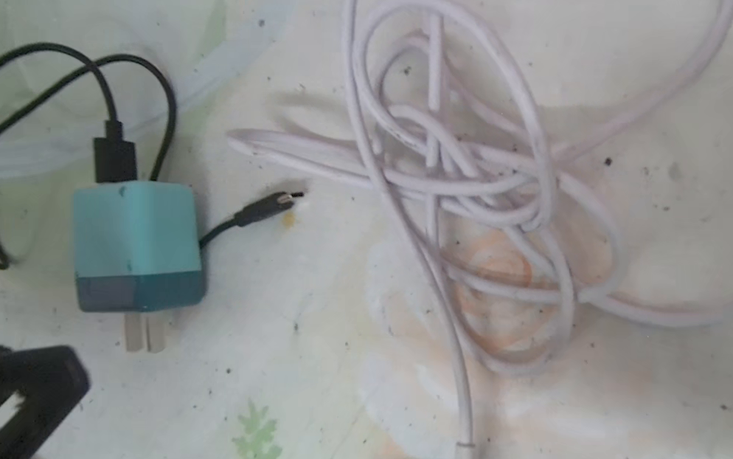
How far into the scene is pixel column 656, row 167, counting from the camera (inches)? 5.3 inches
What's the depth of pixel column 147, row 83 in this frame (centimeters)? 25.4 centimeters
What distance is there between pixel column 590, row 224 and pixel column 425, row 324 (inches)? 2.5 inches
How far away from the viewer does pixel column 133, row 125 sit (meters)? 0.255 meters
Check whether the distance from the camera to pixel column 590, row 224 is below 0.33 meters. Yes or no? yes
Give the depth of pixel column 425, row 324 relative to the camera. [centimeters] 16.9 centimeters
